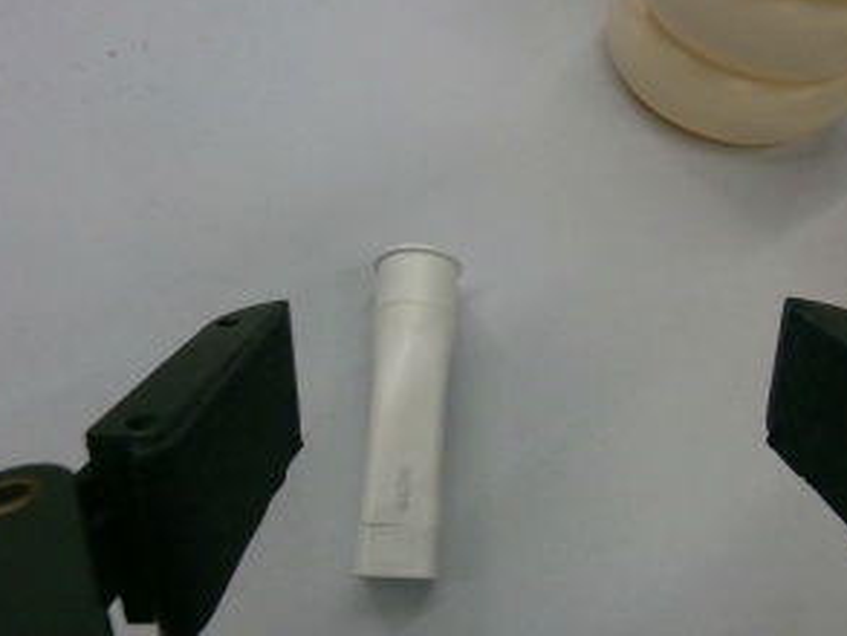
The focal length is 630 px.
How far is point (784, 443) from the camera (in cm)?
8.2
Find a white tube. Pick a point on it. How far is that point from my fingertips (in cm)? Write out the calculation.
Where the fingertips would meet: pixel (539, 331), depth ≈ 11.4 cm
White tube: pixel (406, 414), depth ≈ 16.7 cm
Ahead = object depth − fingertip depth = 16.7 − 11.4 = 5.3 cm
Right of the fingertips ≈ -3.1 cm
Down from the fingertips ≈ 2.6 cm
Straight-line distance = √(ahead² + right² + down²) = √(5.3² + (-3.1)² + 2.6²) = 6.7 cm
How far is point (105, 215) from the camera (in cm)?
21.4
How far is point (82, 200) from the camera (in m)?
0.216
